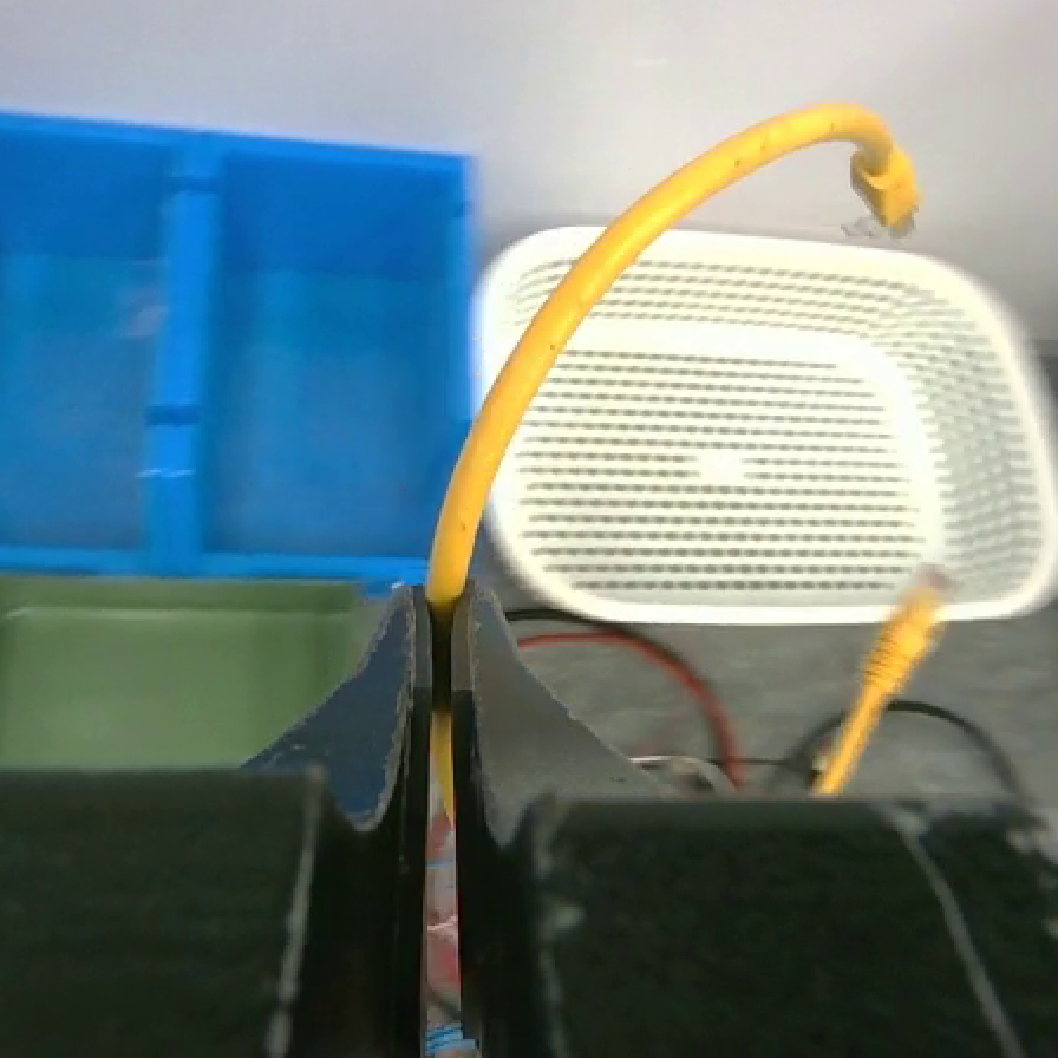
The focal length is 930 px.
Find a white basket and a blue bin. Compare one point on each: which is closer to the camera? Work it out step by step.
White basket: pixel (778, 426), depth ≈ 64.1 cm
Blue bin: pixel (69, 268), depth ≈ 57.7 cm
Depths: 57.7 < 64.1
Closer to the camera: blue bin
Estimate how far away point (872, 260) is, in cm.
60.3
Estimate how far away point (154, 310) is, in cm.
58.2
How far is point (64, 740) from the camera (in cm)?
48.7
